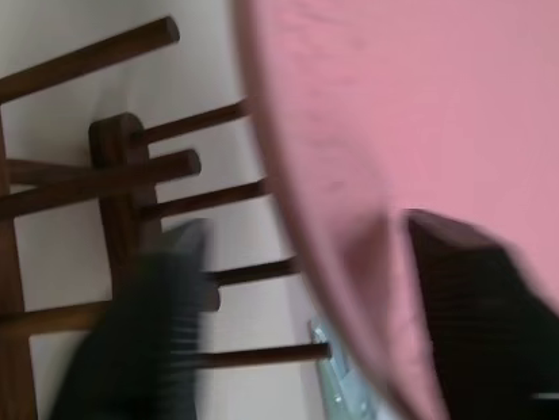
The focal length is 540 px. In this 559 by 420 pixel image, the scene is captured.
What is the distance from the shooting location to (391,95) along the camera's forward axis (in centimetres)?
12.3

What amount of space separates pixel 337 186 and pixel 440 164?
41 millimetres

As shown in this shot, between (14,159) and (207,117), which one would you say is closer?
(14,159)

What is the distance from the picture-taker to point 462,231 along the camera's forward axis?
90 mm

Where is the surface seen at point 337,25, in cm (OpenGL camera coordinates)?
(1.2, 3.8, -11.1)

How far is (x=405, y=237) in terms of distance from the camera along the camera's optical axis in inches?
3.96

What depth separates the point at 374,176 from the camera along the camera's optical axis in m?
0.11

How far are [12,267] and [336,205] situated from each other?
0.12 m

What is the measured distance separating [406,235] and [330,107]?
28 mm

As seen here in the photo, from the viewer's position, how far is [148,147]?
0.26 metres

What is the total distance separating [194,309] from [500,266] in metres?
0.04

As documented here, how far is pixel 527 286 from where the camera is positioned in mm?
75

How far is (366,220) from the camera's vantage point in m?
0.11

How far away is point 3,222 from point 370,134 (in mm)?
123

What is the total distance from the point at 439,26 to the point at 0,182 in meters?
0.14

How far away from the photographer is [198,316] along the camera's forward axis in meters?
0.08

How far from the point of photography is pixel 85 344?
0.229 feet

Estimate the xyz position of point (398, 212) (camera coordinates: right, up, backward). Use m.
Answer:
(0.025, 0.000, -0.115)

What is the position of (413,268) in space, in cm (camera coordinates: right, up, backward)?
(2.3, -1.0, -9.5)
